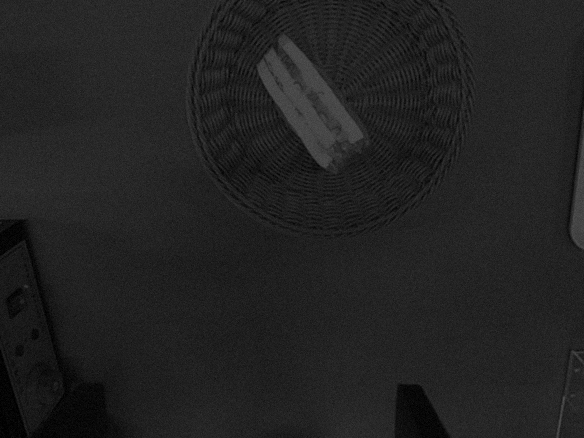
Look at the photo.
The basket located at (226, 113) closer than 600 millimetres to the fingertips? yes
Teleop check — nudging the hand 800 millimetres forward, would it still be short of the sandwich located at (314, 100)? no
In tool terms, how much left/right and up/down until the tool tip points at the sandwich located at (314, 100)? right 35 millimetres, up 125 millimetres
